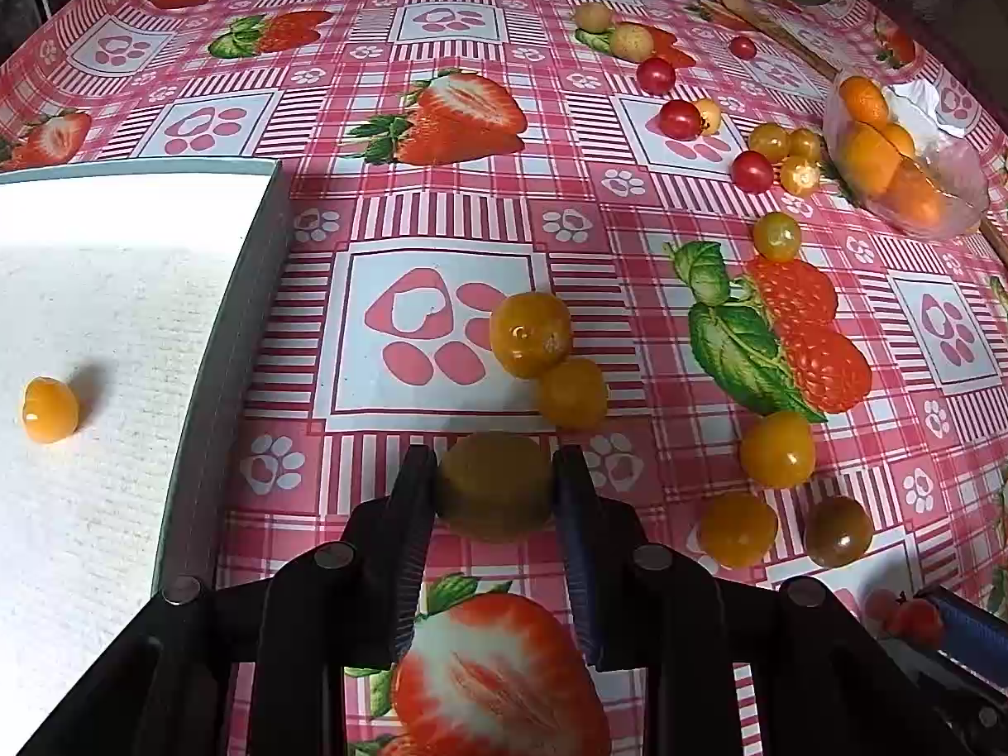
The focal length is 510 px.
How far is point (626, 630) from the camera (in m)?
0.067
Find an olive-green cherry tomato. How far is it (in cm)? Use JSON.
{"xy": [494, 495], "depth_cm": 10.4}
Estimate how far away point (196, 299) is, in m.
0.155
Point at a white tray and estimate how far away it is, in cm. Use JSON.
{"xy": [225, 342], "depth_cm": 11.8}
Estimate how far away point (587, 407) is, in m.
0.135
